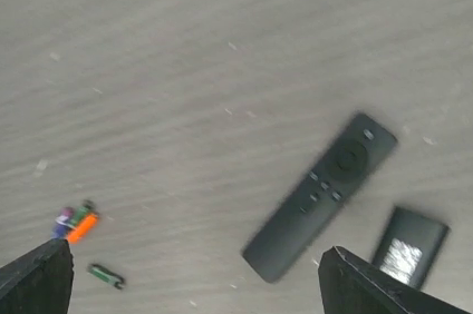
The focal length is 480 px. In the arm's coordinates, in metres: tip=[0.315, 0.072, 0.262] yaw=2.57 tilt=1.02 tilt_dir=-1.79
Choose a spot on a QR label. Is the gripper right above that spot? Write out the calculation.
QR label: at (404, 255)
Going straight down, the gripper lands at: (364, 234)
Error right in the picture ~ 0.029 m
Error up in the picture ~ -0.014 m
Picture right, in the arm's axes = (cos(yaw), sin(yaw)) = (cos(2.57), sin(2.57)) = (-0.841, 0.541)
Picture up, in the arm's axes = (-sin(yaw), cos(yaw)) = (-0.541, -0.841)
Move = error right * picture right + error up * picture up = 0.029 * (-0.841, 0.541) + (-0.014) * (-0.541, -0.841) = (-0.017, 0.027) m
Target = tip + move = (0.315, 0.072) + (-0.017, 0.027) = (0.298, 0.099) m
Length of the move = sqrt((-0.017)**2 + 0.027**2) = 0.032 m
Lined up (within 0.02 m)? 0.032 >= 0.02, so no
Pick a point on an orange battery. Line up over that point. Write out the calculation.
Orange battery: at (92, 218)
Going straight down, the gripper lands at: (364, 234)
Error right in the picture ~ -0.265 m
Error up in the picture ~ 0.011 m
Picture right, in the arm's axes = (cos(yaw), sin(yaw)) = (cos(2.57), sin(2.57)) = (-0.841, 0.541)
Picture up, in the arm's axes = (-sin(yaw), cos(yaw)) = (-0.541, -0.841)
Move = error right * picture right + error up * picture up = -0.265 * (-0.841, 0.541) + 0.011 * (-0.541, -0.841) = (0.217, -0.153) m
Target = tip + move = (0.315, 0.072) + (0.217, -0.153) = (0.532, -0.081) m
Length of the move = sqrt(0.217**2 + (-0.153)**2) = 0.266 m
Lined up already (within 0.02 m)? 0.266 >= 0.02, so no
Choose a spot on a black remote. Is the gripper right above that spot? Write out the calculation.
Black remote: at (364, 144)
Going straight down, the gripper lands at: (364, 234)
Error right in the picture ~ 0.004 m
Error up in the picture ~ 0.067 m
Picture right, in the arm's axes = (cos(yaw), sin(yaw)) = (cos(2.57), sin(2.57)) = (-0.841, 0.541)
Picture up, in the arm's axes = (-sin(yaw), cos(yaw)) = (-0.541, -0.841)
Move = error right * picture right + error up * picture up = 0.004 * (-0.841, 0.541) + 0.067 * (-0.541, -0.841) = (-0.040, -0.054) m
Target = tip + move = (0.315, 0.072) + (-0.040, -0.054) = (0.275, 0.018) m
Length of the move = sqrt((-0.040)**2 + (-0.054)**2) = 0.067 m
Lined up (within 0.02 m)? 0.067 >= 0.02, so no
